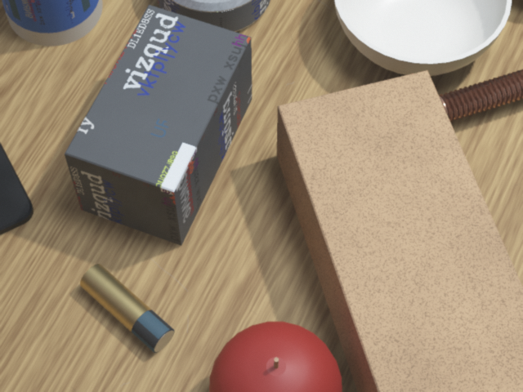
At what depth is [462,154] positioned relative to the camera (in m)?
0.665

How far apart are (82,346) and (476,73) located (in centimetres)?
33.0

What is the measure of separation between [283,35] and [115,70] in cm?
15.3

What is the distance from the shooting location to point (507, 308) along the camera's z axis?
615 mm

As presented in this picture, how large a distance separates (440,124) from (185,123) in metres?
0.157

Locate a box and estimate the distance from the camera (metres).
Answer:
[162, 124], 0.663 metres

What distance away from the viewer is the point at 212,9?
2.480ft

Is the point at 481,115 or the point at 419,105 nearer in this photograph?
the point at 419,105

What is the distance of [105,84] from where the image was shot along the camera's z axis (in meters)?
0.677

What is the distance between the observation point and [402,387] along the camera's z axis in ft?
1.944

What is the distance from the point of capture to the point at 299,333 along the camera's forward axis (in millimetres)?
607

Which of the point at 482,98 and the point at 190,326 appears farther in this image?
the point at 482,98

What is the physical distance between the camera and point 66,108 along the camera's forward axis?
754 mm

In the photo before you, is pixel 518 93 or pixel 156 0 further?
pixel 156 0

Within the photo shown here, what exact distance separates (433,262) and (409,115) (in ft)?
0.332

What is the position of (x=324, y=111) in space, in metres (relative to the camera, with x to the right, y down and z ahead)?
(0.039, -0.053, 0.680)

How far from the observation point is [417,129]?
674 mm

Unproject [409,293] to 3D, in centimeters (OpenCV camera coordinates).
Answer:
(8.3, 5.5, 62.0)
